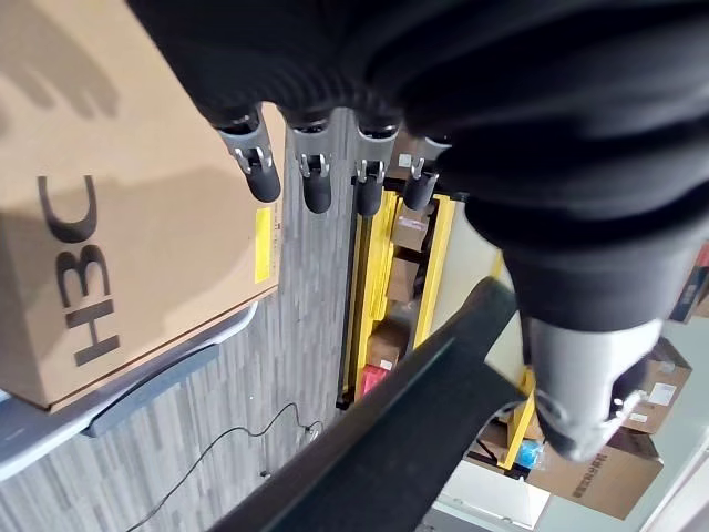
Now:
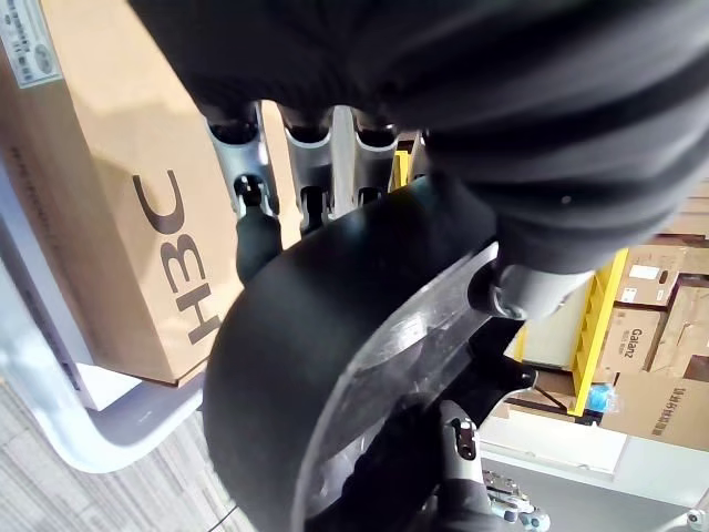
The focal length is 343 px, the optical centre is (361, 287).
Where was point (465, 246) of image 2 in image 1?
moved
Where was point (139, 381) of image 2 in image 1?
[9, 396]
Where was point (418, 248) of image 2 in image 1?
moved
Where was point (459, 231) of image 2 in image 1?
moved
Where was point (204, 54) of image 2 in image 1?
on the gripper
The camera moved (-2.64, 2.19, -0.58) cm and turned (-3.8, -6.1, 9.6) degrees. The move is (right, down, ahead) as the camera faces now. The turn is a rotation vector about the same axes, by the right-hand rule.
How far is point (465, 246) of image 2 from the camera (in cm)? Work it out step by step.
In image 1: it moved, so can't triangulate
Estimated depth ~ 9.2 cm
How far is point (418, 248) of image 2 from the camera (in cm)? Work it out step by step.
In image 1: it moved, so can't triangulate
Estimated depth ~ 9.3 cm
